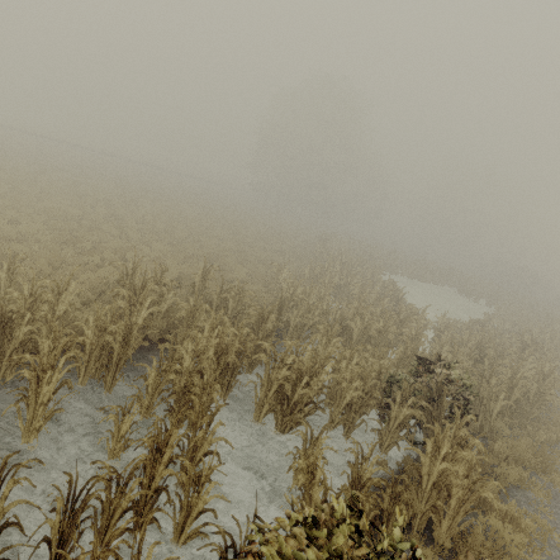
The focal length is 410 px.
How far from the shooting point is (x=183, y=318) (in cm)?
1014

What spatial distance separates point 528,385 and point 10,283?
14600 mm

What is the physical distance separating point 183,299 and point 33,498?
7.51m

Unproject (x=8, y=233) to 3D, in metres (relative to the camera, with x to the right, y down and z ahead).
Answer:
(-8.93, -1.52, 12.22)

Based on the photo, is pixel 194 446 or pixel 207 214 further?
pixel 207 214

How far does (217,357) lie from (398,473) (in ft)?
14.9

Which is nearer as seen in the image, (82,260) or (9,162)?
(82,260)

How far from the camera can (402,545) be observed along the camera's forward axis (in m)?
3.73

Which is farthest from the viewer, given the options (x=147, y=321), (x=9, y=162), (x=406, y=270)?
(x=406, y=270)

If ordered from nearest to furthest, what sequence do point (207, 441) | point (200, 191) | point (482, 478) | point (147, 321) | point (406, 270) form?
point (207, 441)
point (482, 478)
point (147, 321)
point (406, 270)
point (200, 191)

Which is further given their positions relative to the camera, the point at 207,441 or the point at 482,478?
the point at 482,478

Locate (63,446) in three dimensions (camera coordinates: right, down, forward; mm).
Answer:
(-3501, 2649, 6466)

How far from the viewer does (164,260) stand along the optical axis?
15.4 meters

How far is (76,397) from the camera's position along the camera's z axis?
24.7 ft

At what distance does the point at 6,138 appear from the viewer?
3326 centimetres

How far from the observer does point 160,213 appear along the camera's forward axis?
80.6 ft

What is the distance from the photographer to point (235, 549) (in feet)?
15.2

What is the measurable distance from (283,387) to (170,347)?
8.71 ft

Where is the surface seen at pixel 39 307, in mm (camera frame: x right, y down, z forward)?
(-4549, 501, 7256)

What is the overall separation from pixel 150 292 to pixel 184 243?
9.50 m
